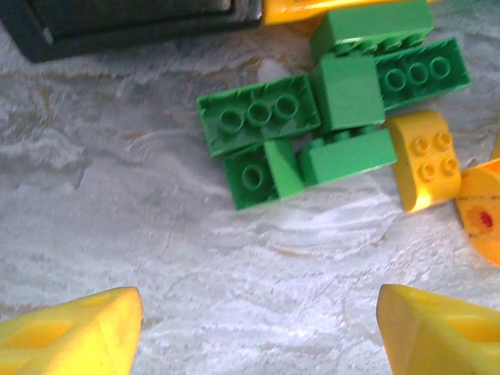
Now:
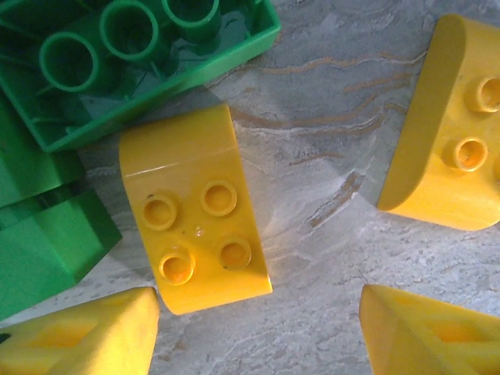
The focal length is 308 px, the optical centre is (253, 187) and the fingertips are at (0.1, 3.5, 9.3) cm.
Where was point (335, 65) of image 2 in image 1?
[467, 109]
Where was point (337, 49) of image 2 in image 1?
[469, 102]
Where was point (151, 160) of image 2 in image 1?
[414, 125]
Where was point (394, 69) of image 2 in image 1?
[492, 115]
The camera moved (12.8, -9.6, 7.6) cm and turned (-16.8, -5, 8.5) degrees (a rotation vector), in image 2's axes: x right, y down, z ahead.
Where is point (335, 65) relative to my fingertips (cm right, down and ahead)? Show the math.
Match in image 1: (467, 109)
Lens distortion: small
Without the rotation = (467, 109) rotated by (16.8, 5, -8.5) degrees = (523, -52)
Shift in x = 523 - 335 = 188 px
Pixels from centre = 523 - 253 = 270 px
Depth = (focal length * move right - pixels from centre * move ahead) / shift = (308 * 12.8 - 270 * 7.6) / 188 = (3942.4 - 2052) / 188 = 1890.4 / 188 = 10.1 cm
Right of the camera = (x - centre x) * depth / focal length = (335 - 253) * 10.1 / 308 = 2.7 cm
Down from the camera = (y - centre y) * depth / focal length = (65 - 187) * 10.1 / 308 = -4.0 cm
From the fingertips = (right, down, depth) - fingertips = (2.7, -4.0, 10.1) - (0.1, 3.5, 9.3) = (2.6, -7.5, 0.8) cm
If I closed now, would that point be between the fingertips? no
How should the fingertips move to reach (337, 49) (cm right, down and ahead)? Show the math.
Match in image 1: (469, 102)
Lens distortion: small
Without the rotation = (469, 102) rotated by (16.8, 5, -8.5) degrees = (527, -62)
Shift in x = 527 - 337 = 190 px
Pixels from centre = 527 - 253 = 274 px
Depth = (focal length * move right - pixels from centre * move ahead) / shift = (308 * 12.8 - 274 * 7.6) / 190 = (3942.4 - 2082.4) / 190 = 1860 / 190 = 9.8 cm
Right of the camera = (x - centre x) * depth / focal length = (337 - 253) * 9.8 / 308 = 2.7 cm
Down from the camera = (y - centre y) * depth / focal length = (49 - 187) * 9.8 / 308 = -4.4 cm
From the fingertips = (right, down, depth) - fingertips = (2.7, -4.4, 9.8) - (0.1, 3.5, 9.3) = (2.6, -7.9, 0.5) cm
If I closed now, would that point be between the fingertips? no
